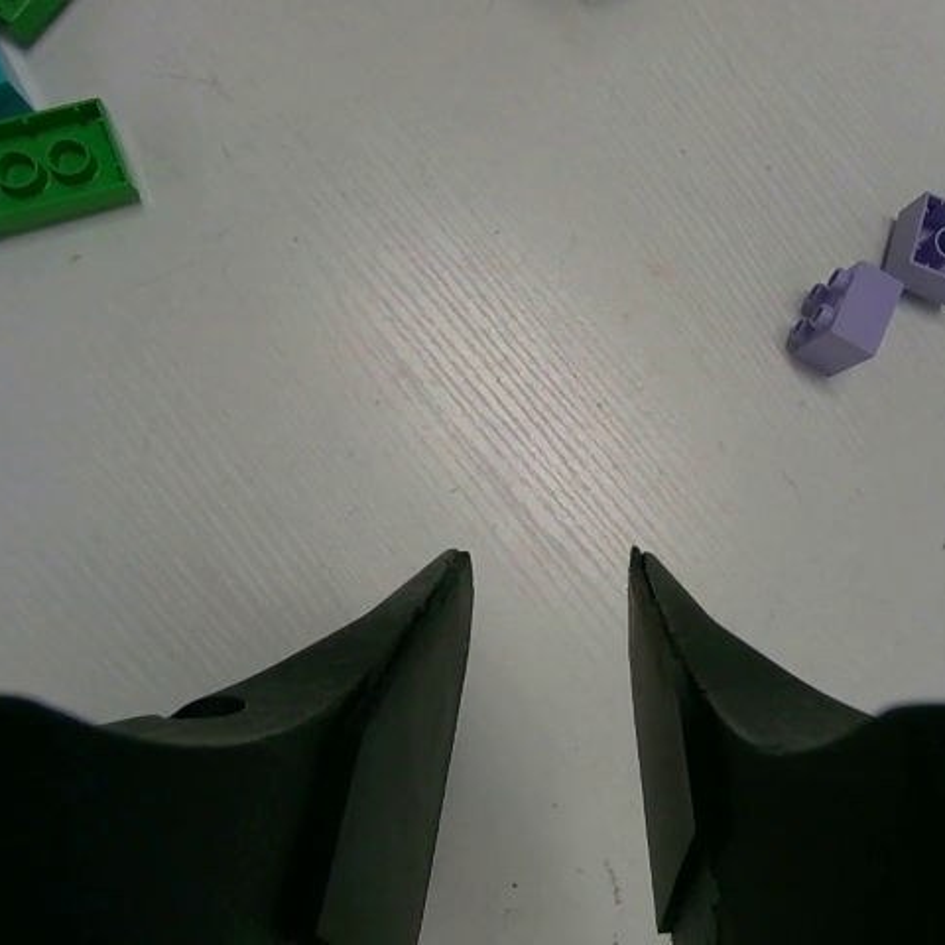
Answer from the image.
Using the green lego at [40, 168] as the anchor, say whether the lavender lego at [845, 314] is right or left of it in the image. Right.
For moving the lavender lego at [845, 314] to the green lego at [40, 168], state the direction in the image: up or down. Up.
